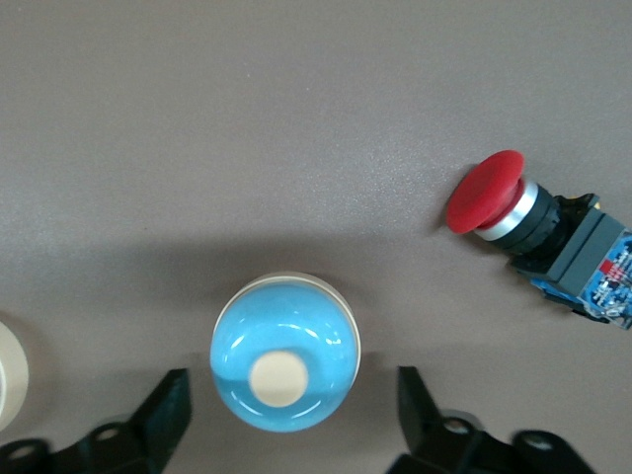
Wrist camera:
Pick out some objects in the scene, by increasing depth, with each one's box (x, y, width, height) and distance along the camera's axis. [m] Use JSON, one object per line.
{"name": "red emergency stop button", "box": [447, 150, 77, 84], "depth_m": 0.133}
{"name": "white round object", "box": [249, 351, 59, 57], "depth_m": 0.133}
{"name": "blue and white bowl", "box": [210, 273, 150, 160], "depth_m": 0.133}

